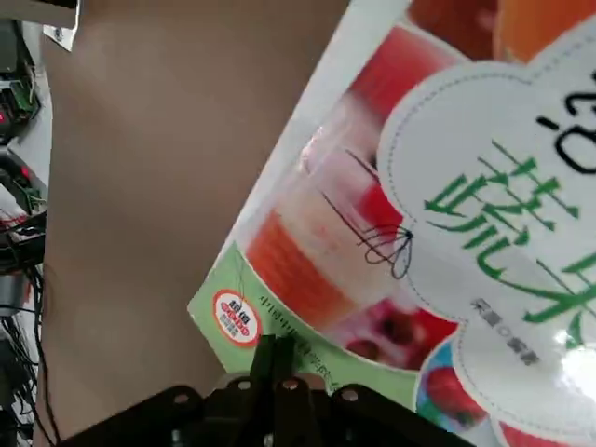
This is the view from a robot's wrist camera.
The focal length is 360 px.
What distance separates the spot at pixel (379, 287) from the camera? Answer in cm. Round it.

Approximately 13 centimeters.

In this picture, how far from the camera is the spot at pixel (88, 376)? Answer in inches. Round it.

17 inches.

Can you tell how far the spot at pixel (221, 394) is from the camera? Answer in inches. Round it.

Around 4 inches.

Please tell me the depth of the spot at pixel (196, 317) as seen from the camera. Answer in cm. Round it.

I'd estimate 21 centimeters.

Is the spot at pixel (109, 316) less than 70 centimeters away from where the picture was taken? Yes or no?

Yes

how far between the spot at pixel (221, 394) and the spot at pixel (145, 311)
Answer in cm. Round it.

Close to 24 centimeters.

